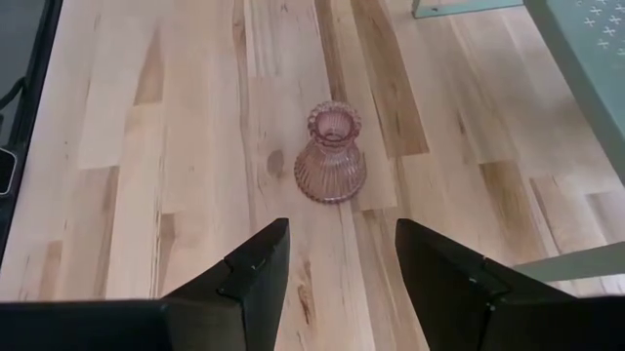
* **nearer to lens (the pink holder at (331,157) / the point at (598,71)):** the point at (598,71)
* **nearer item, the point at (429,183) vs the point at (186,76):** the point at (429,183)
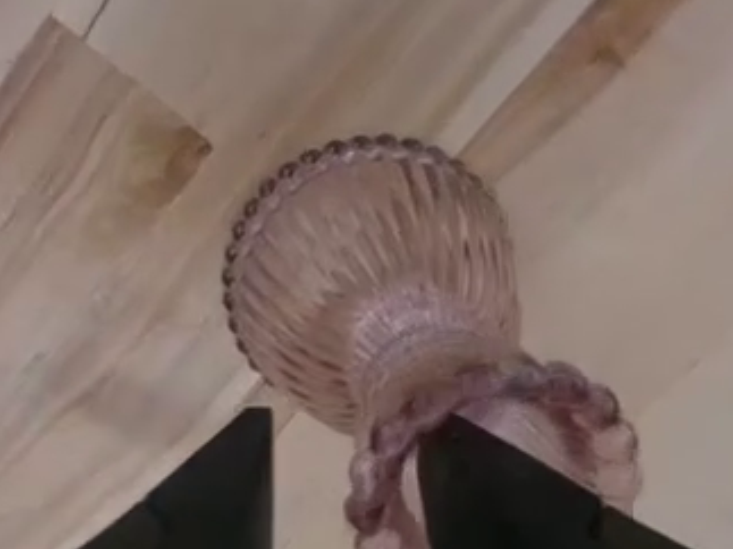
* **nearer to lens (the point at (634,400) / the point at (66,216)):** the point at (66,216)
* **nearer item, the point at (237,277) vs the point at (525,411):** the point at (525,411)
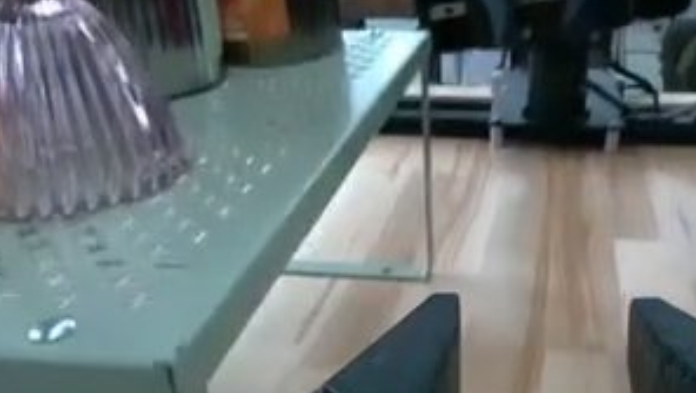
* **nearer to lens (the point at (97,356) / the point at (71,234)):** the point at (97,356)
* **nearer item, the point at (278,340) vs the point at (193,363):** the point at (193,363)
